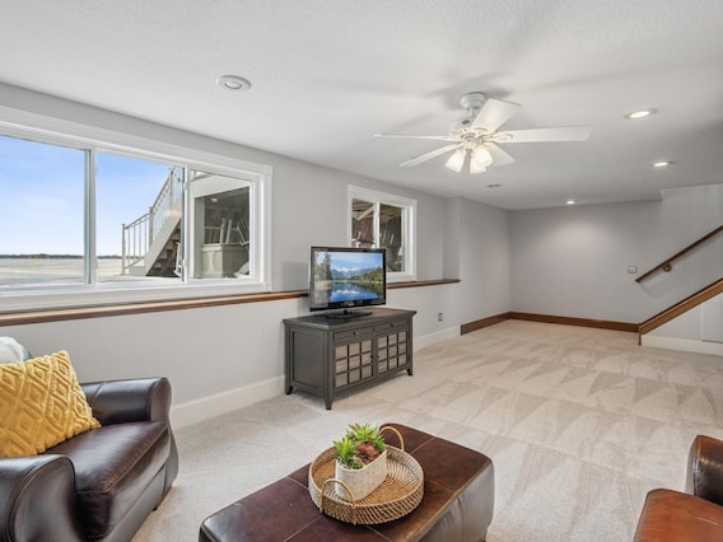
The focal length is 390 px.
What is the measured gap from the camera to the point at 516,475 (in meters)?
2.35

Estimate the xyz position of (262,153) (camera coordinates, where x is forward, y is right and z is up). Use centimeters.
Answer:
(366, -94, 112)

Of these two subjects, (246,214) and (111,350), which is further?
(246,214)

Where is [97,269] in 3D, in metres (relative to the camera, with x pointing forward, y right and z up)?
(2.75, -1.92, 0.01)

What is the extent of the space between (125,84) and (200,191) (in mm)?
1190

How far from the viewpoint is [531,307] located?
7897mm

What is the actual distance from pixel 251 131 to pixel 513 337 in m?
5.09

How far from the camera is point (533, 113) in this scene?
2.75 metres

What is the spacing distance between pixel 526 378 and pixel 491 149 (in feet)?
8.79

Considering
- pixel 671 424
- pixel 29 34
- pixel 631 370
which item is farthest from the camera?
pixel 631 370

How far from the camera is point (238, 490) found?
2148mm

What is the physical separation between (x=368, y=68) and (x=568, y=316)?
688cm

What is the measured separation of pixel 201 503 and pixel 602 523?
203 centimetres

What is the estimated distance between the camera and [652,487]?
2236 mm

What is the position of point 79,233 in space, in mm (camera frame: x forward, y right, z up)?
(2689, -2008, 267)

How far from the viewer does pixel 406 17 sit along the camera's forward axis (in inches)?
65.8

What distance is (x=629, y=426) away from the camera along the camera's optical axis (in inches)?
120

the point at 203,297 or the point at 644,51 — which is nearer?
the point at 644,51

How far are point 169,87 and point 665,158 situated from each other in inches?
181

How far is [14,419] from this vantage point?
1.57 m

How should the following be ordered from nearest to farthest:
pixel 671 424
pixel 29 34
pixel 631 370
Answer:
pixel 29 34, pixel 671 424, pixel 631 370

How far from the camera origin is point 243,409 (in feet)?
10.8

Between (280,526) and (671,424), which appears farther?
(671,424)
